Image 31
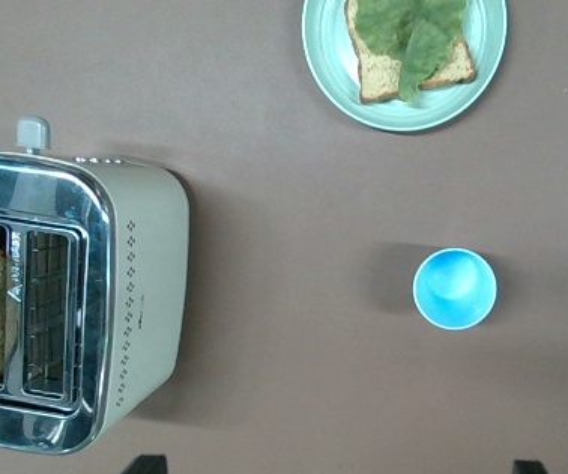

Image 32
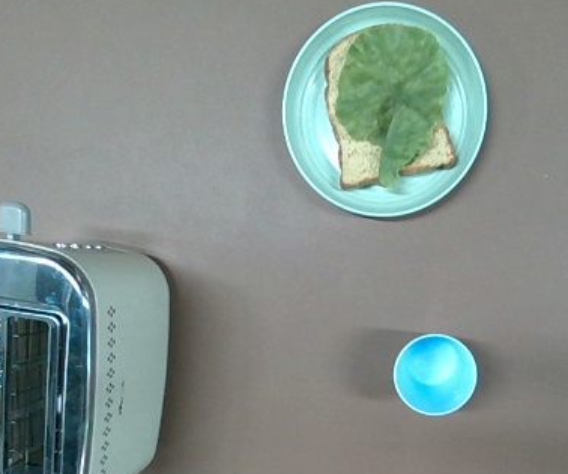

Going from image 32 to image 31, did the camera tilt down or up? down
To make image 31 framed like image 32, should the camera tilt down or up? up
